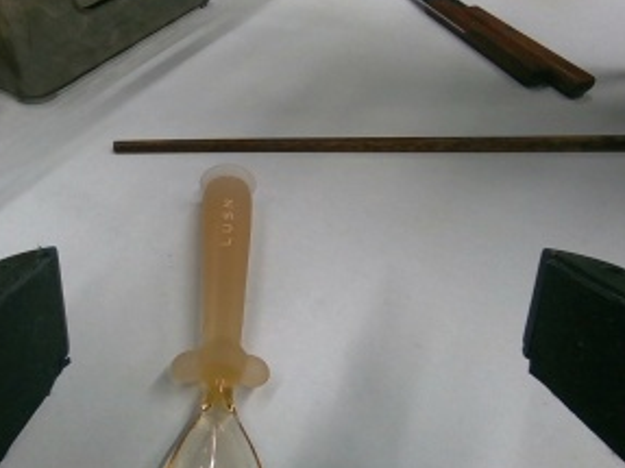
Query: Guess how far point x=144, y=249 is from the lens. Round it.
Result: Approx. 0.16 m
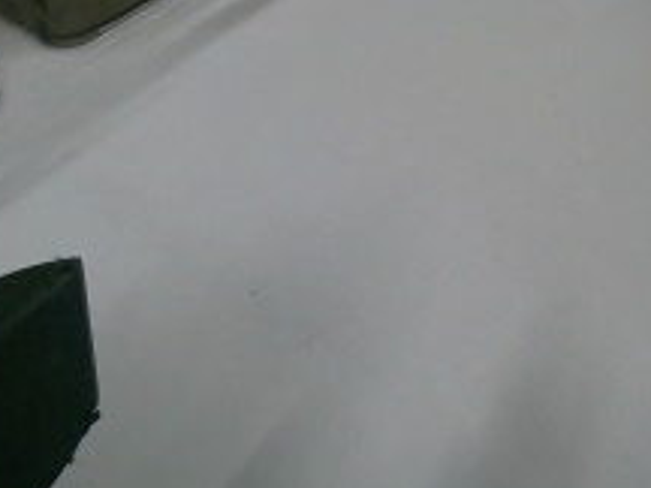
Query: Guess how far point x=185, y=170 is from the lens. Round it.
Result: Approx. 0.18 m
